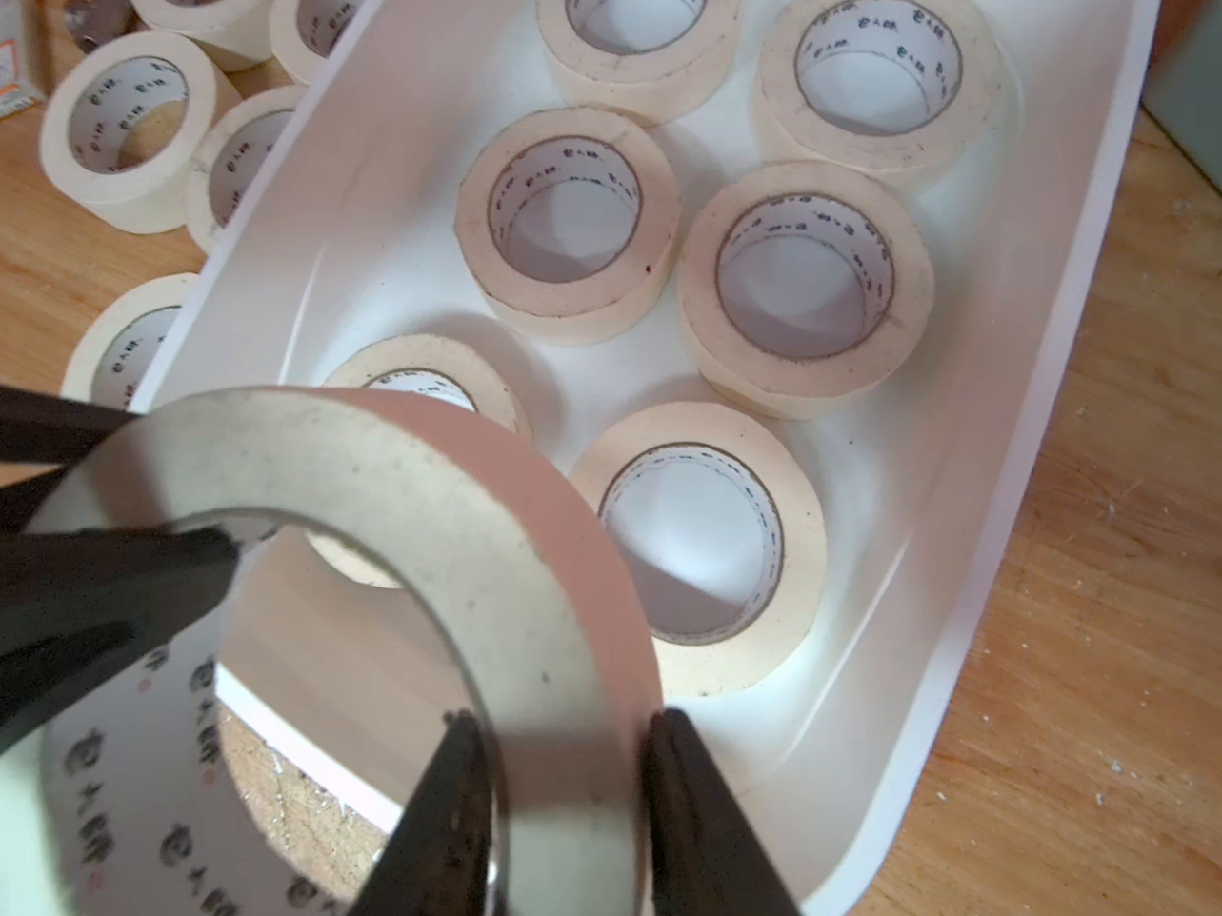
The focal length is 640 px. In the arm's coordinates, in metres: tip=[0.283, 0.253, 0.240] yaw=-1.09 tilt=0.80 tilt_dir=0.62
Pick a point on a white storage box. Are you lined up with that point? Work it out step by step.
White storage box: at (335, 268)
Where the gripper would land, going straight down: (571, 748)
Error right in the picture: about -0.161 m
Error up in the picture: about 0.190 m
Picture right, in the arm's axes = (cos(yaw), sin(yaw)) = (cos(-1.09), sin(-1.09)) = (0.462, -0.887)
Picture up, in the arm's axes = (-sin(yaw), cos(yaw)) = (0.887, 0.462)
Move = error right * picture right + error up * picture up = -0.161 * (0.462, -0.887) + 0.190 * (0.887, 0.462) = (0.094, 0.231) m
Goal = tip + move = (0.283, 0.253) + (0.094, 0.231) = (0.377, 0.484) m
Length of the move = sqrt(0.094^2 + 0.231^2) = 0.249 m
Lined up (within 0.02 m)? 0.249 >= 0.02, so no
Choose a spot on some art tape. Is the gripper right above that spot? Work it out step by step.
Art tape: at (806, 291)
Where the gripper would land, going straight down: (571, 748)
Error right in the picture: about 0.095 m
Error up in the picture: about 0.171 m
Picture right, in the arm's axes = (cos(yaw), sin(yaw)) = (cos(-1.09), sin(-1.09)) = (0.462, -0.887)
Picture up, in the arm's axes = (-sin(yaw), cos(yaw)) = (0.887, 0.462)
Move = error right * picture right + error up * picture up = 0.095 * (0.462, -0.887) + 0.171 * (0.887, 0.462) = (0.196, -0.005) m
Goal = tip + move = (0.283, 0.253) + (0.196, -0.005) = (0.479, 0.248) m
Length of the move = sqrt(0.196^2 + (-0.005)^2) = 0.196 m
Lined up (within 0.02 m)? 0.196 >= 0.02, so no
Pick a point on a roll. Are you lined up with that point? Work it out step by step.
Roll: at (647, 61)
Where the gripper would land, going straight down: (571, 748)
Error right in the picture: about 0.016 m
Error up in the picture: about 0.285 m
Picture right, in the arm's axes = (cos(yaw), sin(yaw)) = (cos(-1.09), sin(-1.09)) = (0.462, -0.887)
Picture up, in the arm's axes = (-sin(yaw), cos(yaw)) = (0.887, 0.462)
Move = error right * picture right + error up * picture up = 0.016 * (0.462, -0.887) + 0.285 * (0.887, 0.462) = (0.260, 0.117) m
Goal = tip + move = (0.283, 0.253) + (0.260, 0.117) = (0.543, 0.370) m
Length of the move = sqrt(0.260^2 + 0.117^2) = 0.285 m
Lined up (within 0.02 m)? 0.285 >= 0.02, so no
